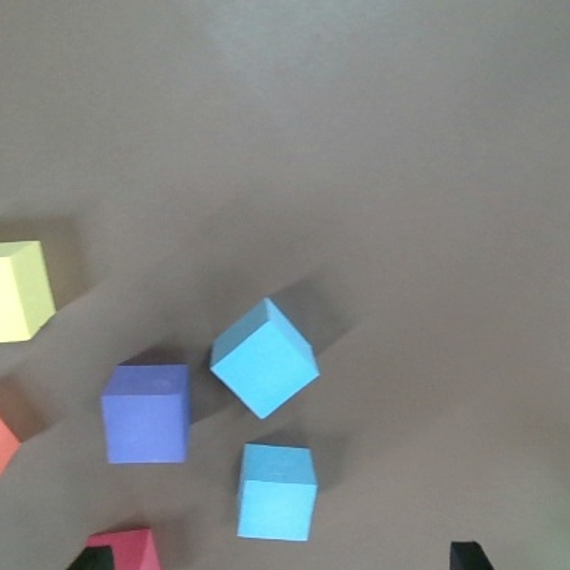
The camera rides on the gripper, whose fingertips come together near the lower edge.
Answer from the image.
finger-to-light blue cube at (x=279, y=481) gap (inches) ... 12.6
